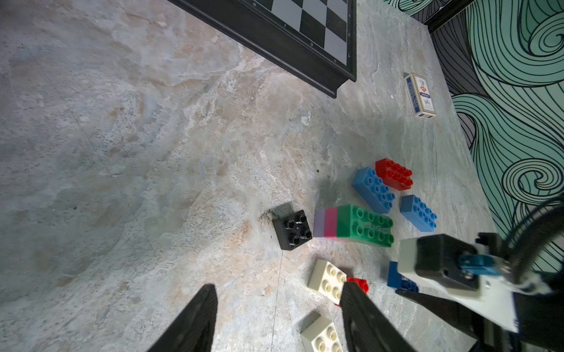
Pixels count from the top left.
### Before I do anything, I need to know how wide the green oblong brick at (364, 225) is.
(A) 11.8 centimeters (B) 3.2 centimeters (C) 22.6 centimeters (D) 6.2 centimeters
(B) 3.2 centimeters

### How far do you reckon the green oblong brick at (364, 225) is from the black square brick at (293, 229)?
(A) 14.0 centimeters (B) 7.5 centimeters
(B) 7.5 centimeters

